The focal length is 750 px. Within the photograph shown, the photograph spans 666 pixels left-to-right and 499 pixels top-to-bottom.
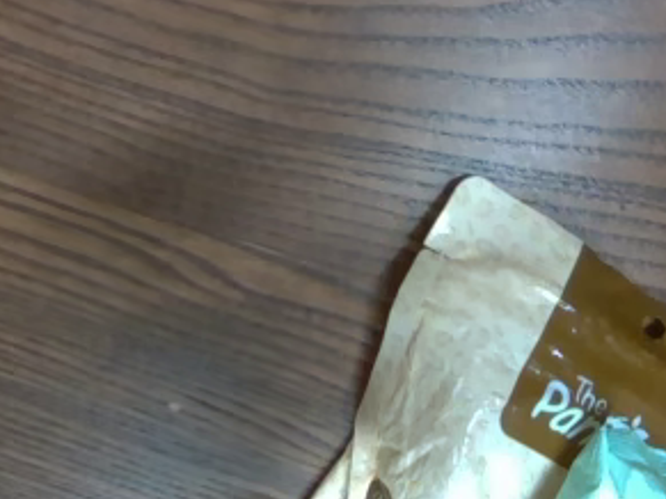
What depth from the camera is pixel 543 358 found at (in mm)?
221

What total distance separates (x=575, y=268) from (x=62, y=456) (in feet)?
0.614

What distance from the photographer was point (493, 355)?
0.220 meters

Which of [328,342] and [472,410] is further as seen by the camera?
[328,342]

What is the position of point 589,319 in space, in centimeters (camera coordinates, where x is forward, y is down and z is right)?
(22.8, 2.2, 7.8)

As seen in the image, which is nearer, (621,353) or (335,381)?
(621,353)

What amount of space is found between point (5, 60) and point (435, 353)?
6.51 inches

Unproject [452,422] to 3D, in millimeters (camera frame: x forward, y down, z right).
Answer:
(219, 52, 35)

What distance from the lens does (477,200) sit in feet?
0.770

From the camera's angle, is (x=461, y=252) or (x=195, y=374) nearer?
(x=461, y=252)

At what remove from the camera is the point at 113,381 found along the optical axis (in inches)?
10.03

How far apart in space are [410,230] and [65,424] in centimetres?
13.9

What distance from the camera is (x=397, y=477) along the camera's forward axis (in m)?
0.225

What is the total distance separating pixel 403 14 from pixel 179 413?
0.151m

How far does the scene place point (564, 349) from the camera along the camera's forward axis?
0.733ft

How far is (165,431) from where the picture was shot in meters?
0.257

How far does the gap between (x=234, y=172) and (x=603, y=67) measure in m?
0.120

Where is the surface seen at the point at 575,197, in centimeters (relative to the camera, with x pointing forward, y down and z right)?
(24.3, -1.6, 7.8)

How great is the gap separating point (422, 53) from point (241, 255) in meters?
0.086

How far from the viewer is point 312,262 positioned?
247 mm

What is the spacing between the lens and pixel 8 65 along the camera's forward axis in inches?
9.46
